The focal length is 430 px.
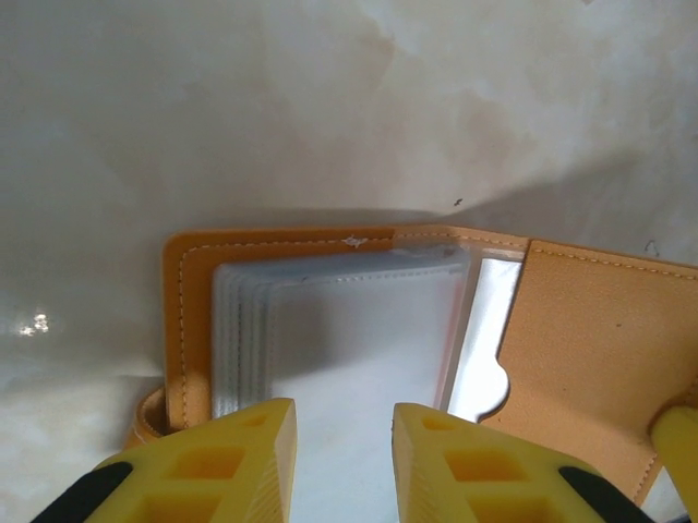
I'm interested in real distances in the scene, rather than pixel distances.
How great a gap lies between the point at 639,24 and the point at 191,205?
143 mm

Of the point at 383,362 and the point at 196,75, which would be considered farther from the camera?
the point at 383,362

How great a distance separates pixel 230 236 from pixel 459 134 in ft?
0.222

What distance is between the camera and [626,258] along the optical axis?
0.118m

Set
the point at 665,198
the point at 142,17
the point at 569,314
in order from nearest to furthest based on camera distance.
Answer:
the point at 142,17, the point at 569,314, the point at 665,198

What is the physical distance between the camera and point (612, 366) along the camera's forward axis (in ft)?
0.418

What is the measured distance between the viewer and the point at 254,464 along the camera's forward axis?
0.211ft

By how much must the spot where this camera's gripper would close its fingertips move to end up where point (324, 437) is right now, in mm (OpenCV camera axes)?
(-5, 10, 15)

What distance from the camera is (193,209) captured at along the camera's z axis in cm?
9.6

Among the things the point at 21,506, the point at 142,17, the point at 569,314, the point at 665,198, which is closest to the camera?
the point at 142,17

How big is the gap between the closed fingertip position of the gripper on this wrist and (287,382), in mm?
16

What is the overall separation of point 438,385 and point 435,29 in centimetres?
9.4

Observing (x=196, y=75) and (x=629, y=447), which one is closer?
(x=196, y=75)

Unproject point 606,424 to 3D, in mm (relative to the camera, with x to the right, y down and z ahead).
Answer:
(83, 50, 133)

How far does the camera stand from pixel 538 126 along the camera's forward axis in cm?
12.8

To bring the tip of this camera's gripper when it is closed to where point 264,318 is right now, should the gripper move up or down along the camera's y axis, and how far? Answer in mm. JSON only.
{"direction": "up", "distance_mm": 23}

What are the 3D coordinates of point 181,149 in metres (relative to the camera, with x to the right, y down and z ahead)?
(-0.034, -0.024, 0.090)

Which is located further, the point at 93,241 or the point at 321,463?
the point at 321,463

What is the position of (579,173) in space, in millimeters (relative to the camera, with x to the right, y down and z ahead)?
(79, -30, 142)

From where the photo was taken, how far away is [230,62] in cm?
8.8

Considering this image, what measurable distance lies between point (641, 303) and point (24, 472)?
16.5 centimetres

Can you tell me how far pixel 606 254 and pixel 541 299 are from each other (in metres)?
0.022

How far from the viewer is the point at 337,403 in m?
0.107

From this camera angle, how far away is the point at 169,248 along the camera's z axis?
9.2 centimetres

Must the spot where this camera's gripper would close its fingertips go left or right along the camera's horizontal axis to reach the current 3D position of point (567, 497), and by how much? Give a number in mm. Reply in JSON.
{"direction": "right", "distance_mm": 29}

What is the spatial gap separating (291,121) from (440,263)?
0.165ft

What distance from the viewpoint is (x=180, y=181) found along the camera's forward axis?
9.2cm
